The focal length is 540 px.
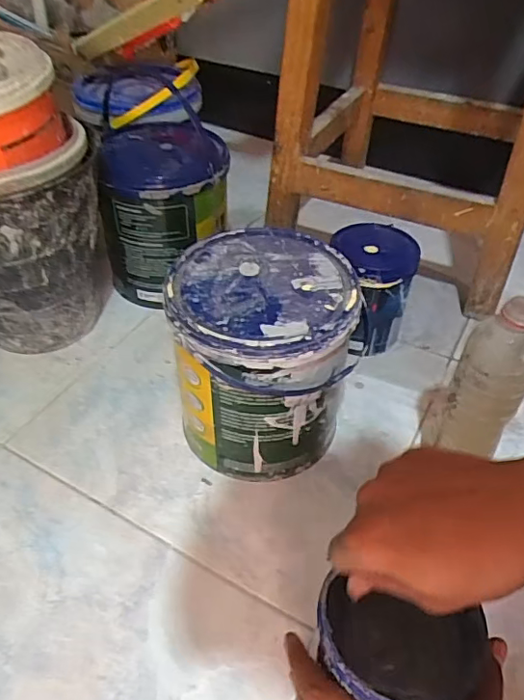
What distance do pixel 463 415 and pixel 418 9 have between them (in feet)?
1.988

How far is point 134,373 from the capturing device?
2.245 ft

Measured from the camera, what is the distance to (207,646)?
0.459 m

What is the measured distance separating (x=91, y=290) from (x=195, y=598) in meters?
0.403

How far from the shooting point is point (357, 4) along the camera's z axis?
73.9 centimetres

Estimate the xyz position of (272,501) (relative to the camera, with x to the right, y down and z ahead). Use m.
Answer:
(0.010, 0.156, 0.556)

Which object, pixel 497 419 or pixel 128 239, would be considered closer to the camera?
pixel 497 419

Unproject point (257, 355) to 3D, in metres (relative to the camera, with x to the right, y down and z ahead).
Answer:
(-0.004, 0.004, 0.441)

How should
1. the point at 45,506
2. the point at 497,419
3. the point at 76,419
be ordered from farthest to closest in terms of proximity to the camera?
the point at 76,419
the point at 45,506
the point at 497,419

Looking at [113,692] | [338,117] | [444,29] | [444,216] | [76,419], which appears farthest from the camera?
[338,117]

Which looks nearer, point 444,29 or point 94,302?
point 94,302

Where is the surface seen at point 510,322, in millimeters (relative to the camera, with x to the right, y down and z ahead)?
(202, -22, 438)

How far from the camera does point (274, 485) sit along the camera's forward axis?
22.41 inches

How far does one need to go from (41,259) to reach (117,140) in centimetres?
23.8

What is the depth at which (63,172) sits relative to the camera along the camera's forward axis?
22.56 inches

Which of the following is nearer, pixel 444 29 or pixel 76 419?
pixel 76 419

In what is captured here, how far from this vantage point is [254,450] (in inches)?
21.22

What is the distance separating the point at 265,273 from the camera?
513 mm

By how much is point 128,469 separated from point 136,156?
0.402 meters

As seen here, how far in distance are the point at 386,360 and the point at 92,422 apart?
1.235 ft

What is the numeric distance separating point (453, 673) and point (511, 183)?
51.3 centimetres

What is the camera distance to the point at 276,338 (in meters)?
0.445

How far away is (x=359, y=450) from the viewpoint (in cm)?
60.0
